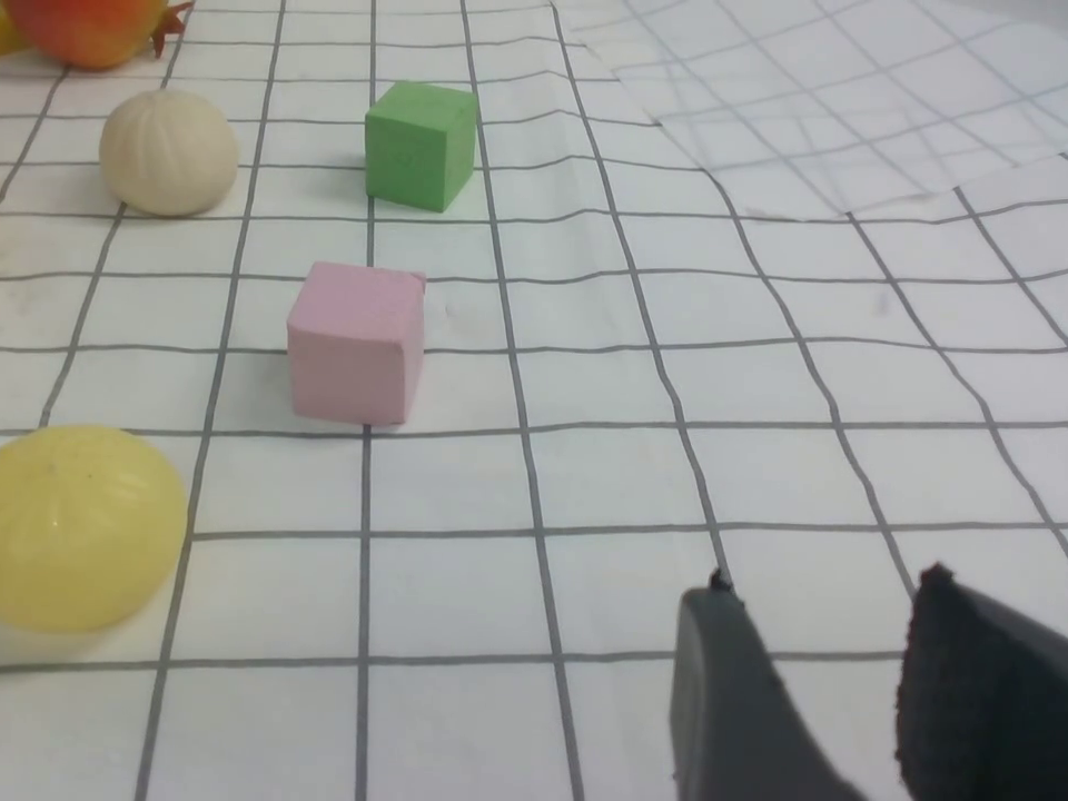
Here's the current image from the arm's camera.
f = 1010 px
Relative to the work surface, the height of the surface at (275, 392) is 0 mm.
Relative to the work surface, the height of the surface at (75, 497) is 37 mm.
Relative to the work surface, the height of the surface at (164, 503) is 26 mm.
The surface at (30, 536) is 34 mm above the work surface.
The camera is 213 mm above the work surface.
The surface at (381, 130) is 28 mm above the work surface.
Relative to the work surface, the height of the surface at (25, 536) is 33 mm.
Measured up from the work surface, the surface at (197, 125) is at 33 mm.
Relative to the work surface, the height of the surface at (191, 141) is 29 mm.
